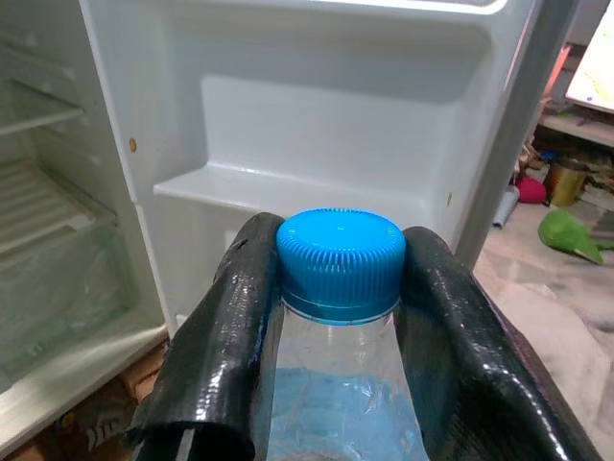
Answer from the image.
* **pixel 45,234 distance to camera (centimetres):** 57.5
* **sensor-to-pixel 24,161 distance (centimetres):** 74.6
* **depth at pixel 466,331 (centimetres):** 6.1
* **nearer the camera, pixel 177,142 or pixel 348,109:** pixel 348,109
